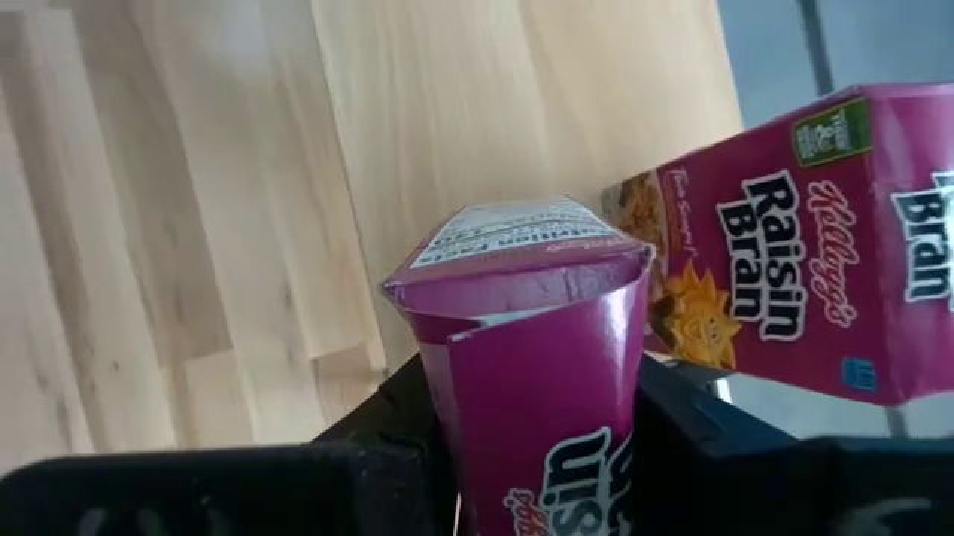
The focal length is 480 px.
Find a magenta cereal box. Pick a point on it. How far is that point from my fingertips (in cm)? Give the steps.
Where the fingertips would meet: pixel (533, 350), depth ≈ 10.9 cm
Magenta cereal box: pixel (793, 218), depth ≈ 12.4 cm
Forward = object depth - fingertip depth = 12.4 - 10.9 = 1.5 cm
Right of the fingertips ≈ 6.9 cm
Down from the fingertips ≈ -3.2 cm
Distance = √(forward² + right² + down²) = √(1.5² + 6.9² + (-3.2)²) = 7.8 cm
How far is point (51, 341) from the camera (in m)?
0.29
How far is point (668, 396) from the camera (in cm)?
7.2
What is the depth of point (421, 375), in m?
0.08
